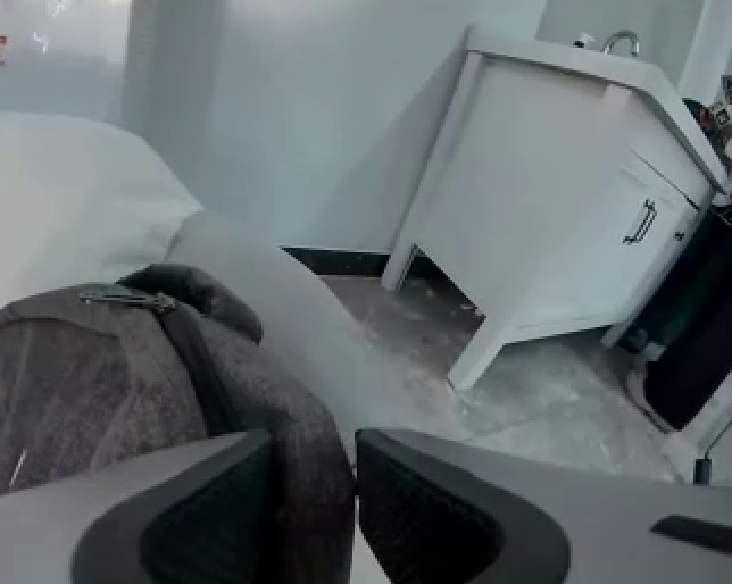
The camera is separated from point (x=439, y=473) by 0.078 m.
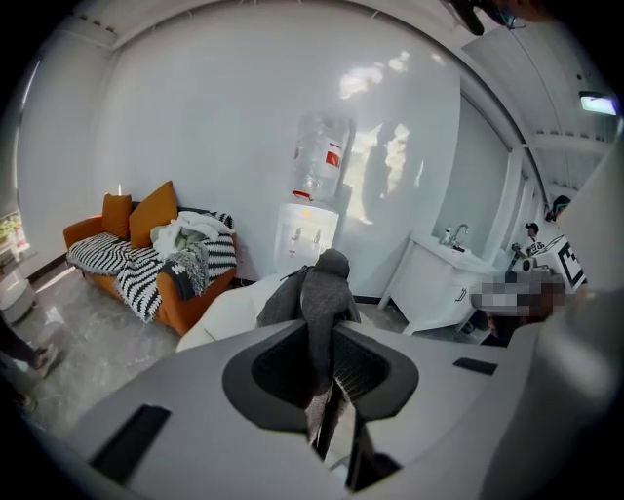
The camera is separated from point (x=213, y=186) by 0.876 m.
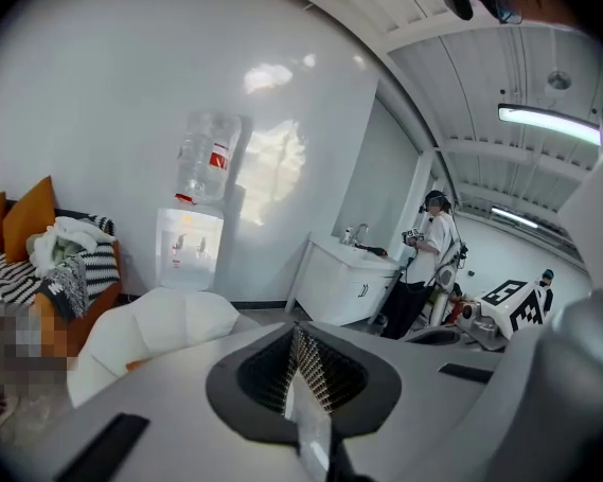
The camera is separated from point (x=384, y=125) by 1.522 m.
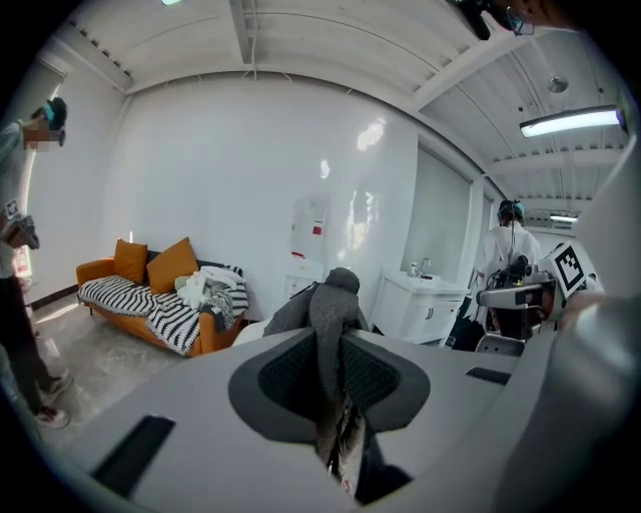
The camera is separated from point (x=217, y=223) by 1.186 m.
